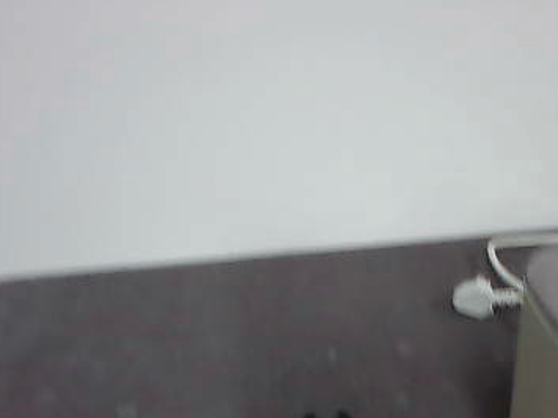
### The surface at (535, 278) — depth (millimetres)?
About 369 mm from the camera.

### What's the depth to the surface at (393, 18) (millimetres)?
The depth is 713 mm.

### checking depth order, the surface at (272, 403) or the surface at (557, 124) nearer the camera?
The surface at (272, 403) is nearer the lens.

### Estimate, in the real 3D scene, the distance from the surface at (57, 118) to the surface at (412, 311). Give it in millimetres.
It comes to 397 mm.

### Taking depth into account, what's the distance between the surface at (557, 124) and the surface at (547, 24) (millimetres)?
109 mm

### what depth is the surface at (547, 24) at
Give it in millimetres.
I'd estimate 723 mm.

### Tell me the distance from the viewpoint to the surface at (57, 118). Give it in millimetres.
Maybe 730 mm.

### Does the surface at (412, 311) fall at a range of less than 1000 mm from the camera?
Yes

